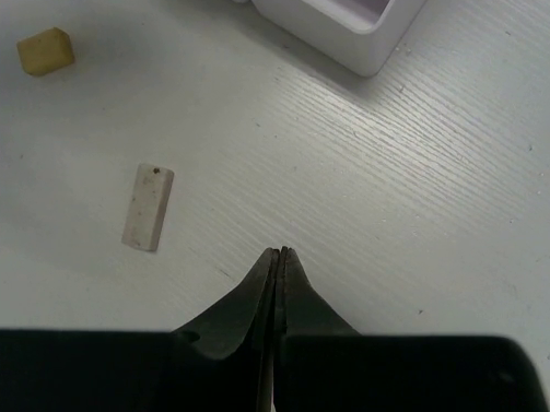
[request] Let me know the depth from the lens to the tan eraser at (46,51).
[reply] about 298 mm
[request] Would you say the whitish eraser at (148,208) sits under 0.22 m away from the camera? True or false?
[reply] false
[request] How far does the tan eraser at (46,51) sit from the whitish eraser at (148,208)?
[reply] about 130 mm
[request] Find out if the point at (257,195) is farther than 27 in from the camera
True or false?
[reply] false
